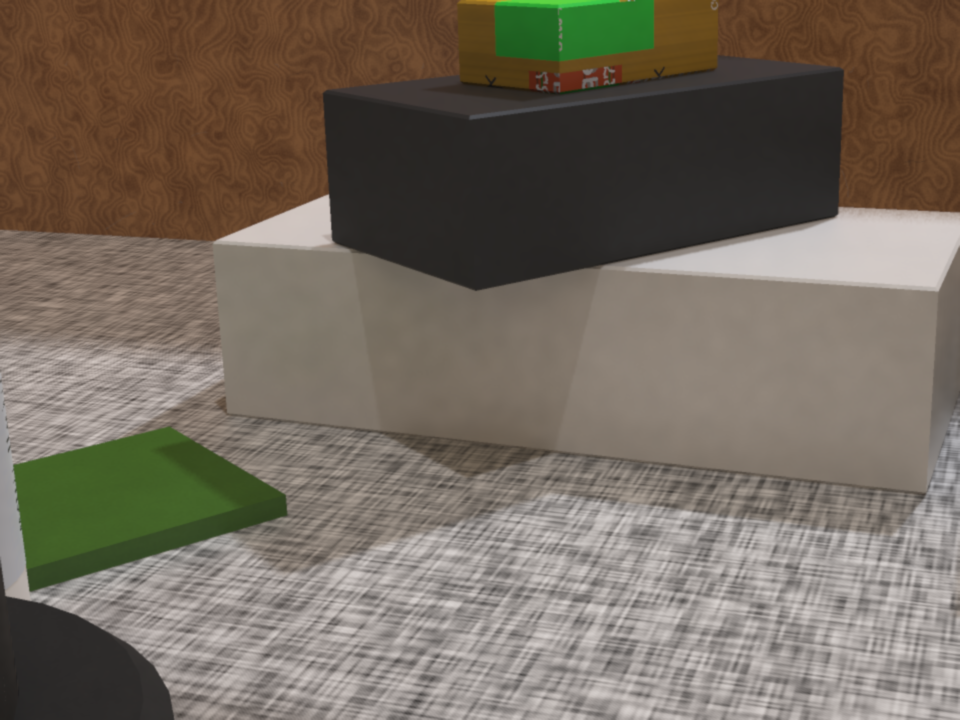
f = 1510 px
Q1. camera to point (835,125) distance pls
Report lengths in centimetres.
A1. Approximately 41.6 cm.

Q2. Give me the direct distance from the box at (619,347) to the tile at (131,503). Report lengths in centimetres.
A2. Approximately 12.7 cm.

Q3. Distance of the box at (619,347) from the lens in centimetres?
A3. Approximately 38.4 cm.

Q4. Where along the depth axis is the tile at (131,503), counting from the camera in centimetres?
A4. Approximately 36.2 cm.

